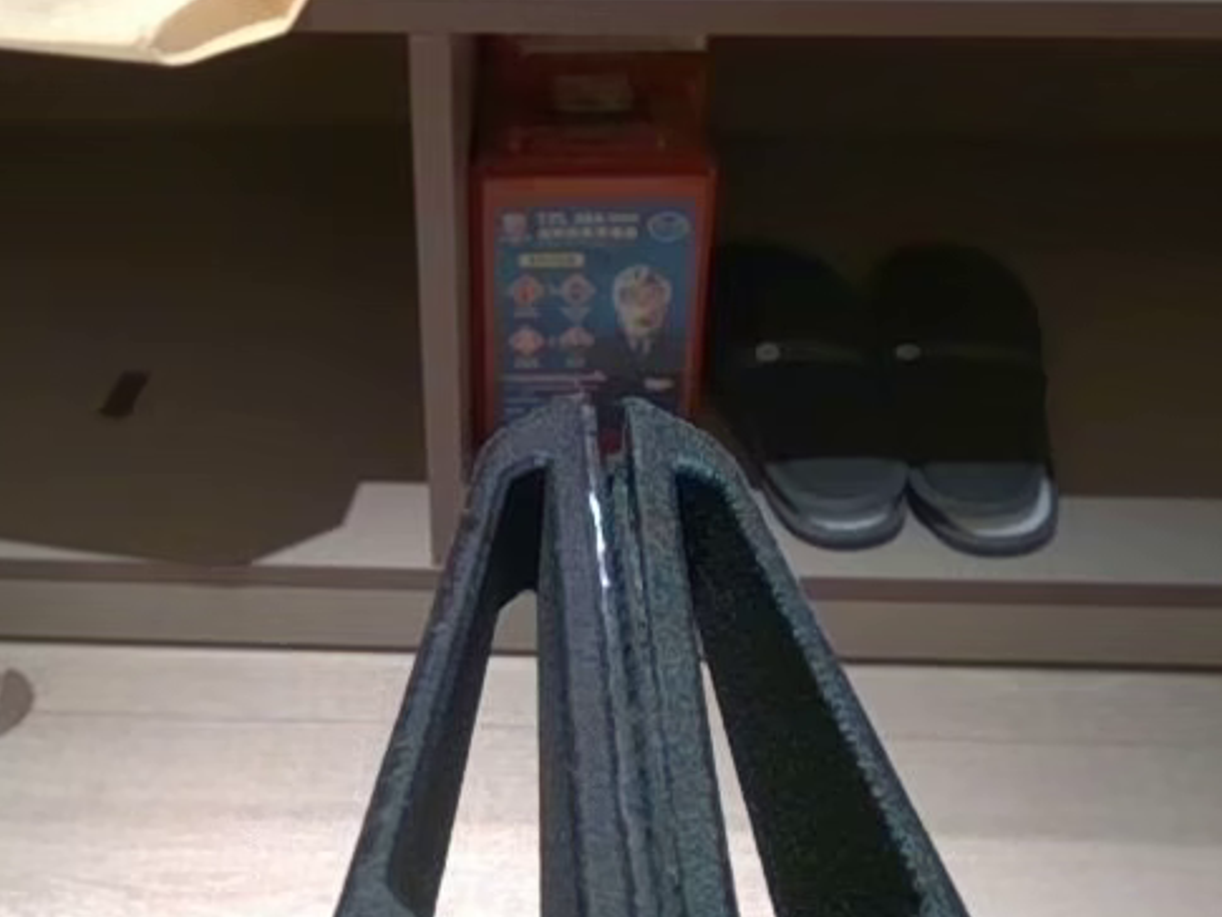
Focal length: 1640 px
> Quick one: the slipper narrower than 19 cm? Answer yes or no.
yes
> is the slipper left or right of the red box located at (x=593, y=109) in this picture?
right
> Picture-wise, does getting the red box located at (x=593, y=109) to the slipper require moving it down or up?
down
